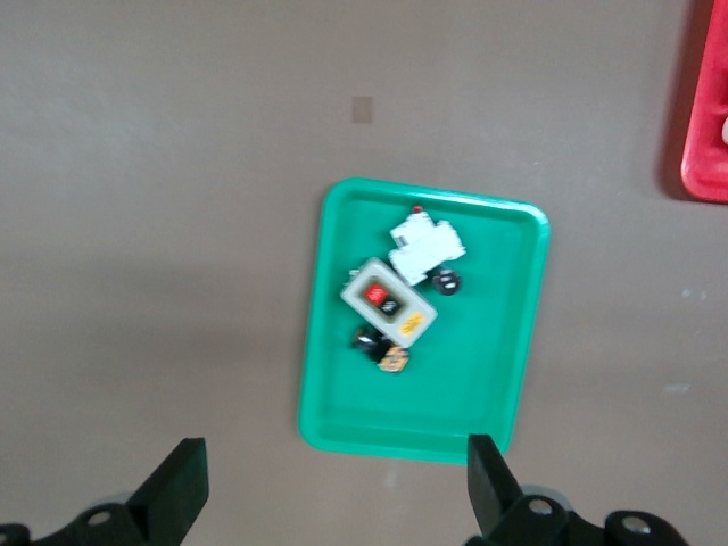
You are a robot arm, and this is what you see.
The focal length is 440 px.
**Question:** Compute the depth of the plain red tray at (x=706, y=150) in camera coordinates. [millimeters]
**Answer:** 524 millimeters.

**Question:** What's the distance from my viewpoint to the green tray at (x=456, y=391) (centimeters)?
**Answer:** 56.4 centimeters.

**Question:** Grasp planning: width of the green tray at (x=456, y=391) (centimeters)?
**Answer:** 26.5 centimeters.

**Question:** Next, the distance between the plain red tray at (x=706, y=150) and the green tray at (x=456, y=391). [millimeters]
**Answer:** 420 millimeters.

